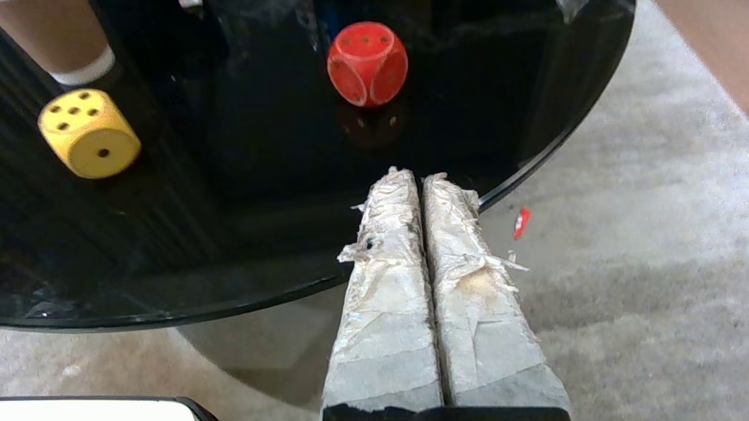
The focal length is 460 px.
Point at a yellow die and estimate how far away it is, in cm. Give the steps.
Position in the image: (88, 132)
Opposite edges: (58, 156), (120, 111)
Apparent size = √((120 − 58)² + (156 − 111)²) = 77 px
True size ≈ 5.3 cm
Depth = focal length × true size ÷ apparent size = 460 × 5.3 ÷ 77 = 31.7 cm
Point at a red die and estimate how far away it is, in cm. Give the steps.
Position in the image: (368, 65)
Opposite edges: (337, 34), (397, 94)
Apparent size = √((397 − 337)² + (94 − 34)²) = 85 px
True size ≈ 6.7 cm
Depth = focal length × true size ÷ apparent size = 460 × 6.7 ÷ 85 = 36.3 cm
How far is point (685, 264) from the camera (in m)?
0.742
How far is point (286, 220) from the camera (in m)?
0.331
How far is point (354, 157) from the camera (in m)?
0.359
